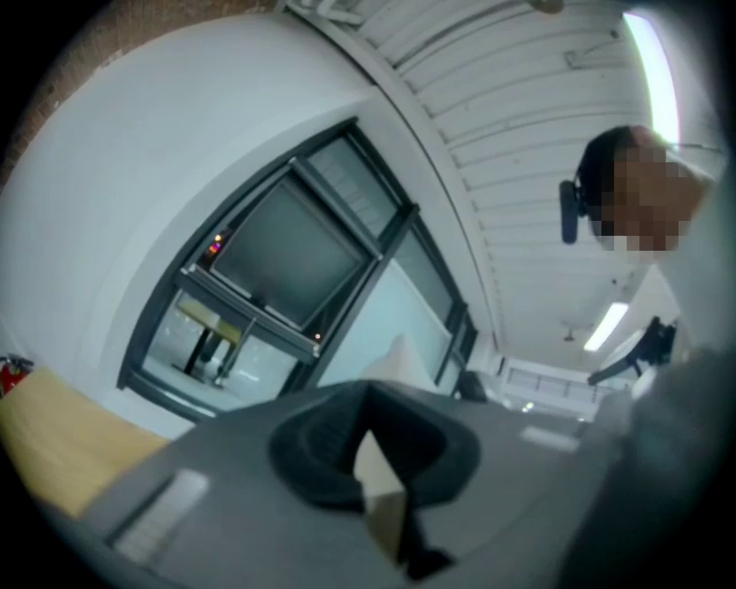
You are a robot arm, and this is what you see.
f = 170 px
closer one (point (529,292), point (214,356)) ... point (214,356)
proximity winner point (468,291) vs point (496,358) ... point (468,291)
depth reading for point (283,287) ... 1.12 m
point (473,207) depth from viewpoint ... 1.50 m
